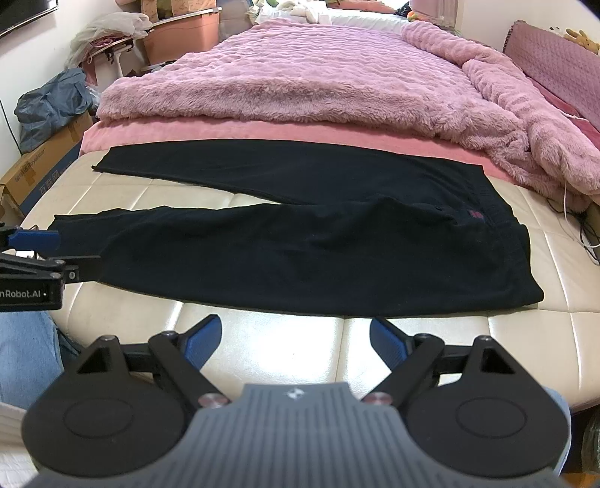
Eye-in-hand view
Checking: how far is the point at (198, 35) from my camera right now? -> 147.8 cm
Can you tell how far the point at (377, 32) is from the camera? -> 147.9 cm
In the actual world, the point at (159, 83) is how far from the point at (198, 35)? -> 143.7 cm
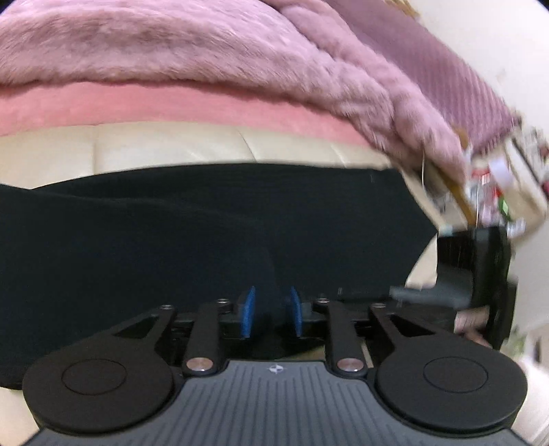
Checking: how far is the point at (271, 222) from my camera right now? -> 27.8 cm
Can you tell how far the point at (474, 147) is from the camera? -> 92.8 cm
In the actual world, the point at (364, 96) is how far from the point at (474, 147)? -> 87.4 cm
